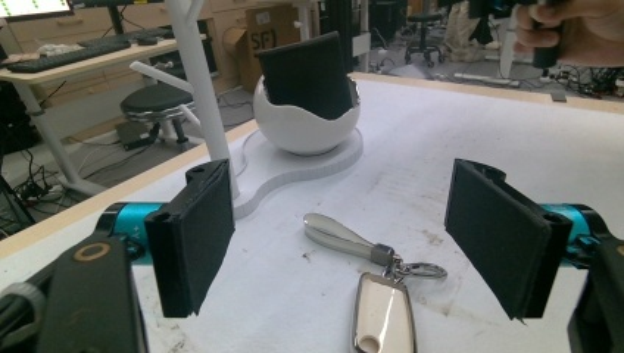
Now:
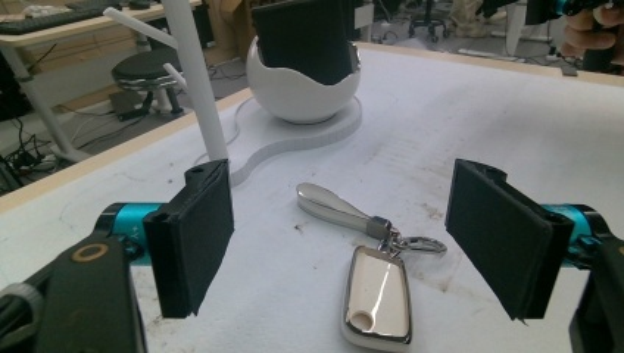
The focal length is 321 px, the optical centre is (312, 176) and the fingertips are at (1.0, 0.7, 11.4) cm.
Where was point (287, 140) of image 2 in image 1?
[293, 171]
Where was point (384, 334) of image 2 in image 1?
out of view
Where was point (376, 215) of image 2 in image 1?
[379, 243]
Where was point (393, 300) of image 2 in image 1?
[398, 324]
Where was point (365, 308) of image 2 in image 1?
[372, 332]
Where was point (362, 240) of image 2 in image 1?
[367, 267]
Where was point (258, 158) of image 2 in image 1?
[265, 189]
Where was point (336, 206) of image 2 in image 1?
[341, 234]
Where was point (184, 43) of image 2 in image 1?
[199, 86]
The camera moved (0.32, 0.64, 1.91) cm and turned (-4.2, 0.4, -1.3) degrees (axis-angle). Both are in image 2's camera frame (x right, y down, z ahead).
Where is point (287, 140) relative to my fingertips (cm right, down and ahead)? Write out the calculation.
Same point in image 1: (293, 171)
Lens distortion: small
With the camera's turn undone = (293, 171) rotated by (4.2, -0.4, 1.3) degrees = (291, 147)
Shift in y = 147 - 140 = 7 px, too small to triangulate
Depth ≈ 36.0 cm
Right of the camera = (x - centre x) · depth / focal length = (287 - 312) · 36.0 / 321 = -2.8 cm
Down from the camera = (y - centre y) · depth / focal length = (140 - 176) · 36.0 / 321 = -4.0 cm
Offset = (right, down, depth) - fingertips = (-2.8, -4.0, 36.0) - (1.0, 0.7, 11.4) = (-3.8, -4.7, 24.6) cm
Between the fingers? no
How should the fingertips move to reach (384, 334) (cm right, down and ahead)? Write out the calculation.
Same point in image 1: out of view, so can't triangulate
Depth ≈ 17.9 cm
Right of the camera = (x - centre x) · depth / focal length = (384 - 312) · 17.9 / 321 = 4.0 cm
Down from the camera = (y - centre y) · depth / focal length = (334 - 176) · 17.9 / 321 = 8.8 cm
Offset = (right, down, depth) - fingertips = (4.0, 8.8, 17.9) - (1.0, 0.7, 11.4) = (3.0, 8.1, 6.5) cm
Between the fingers? no
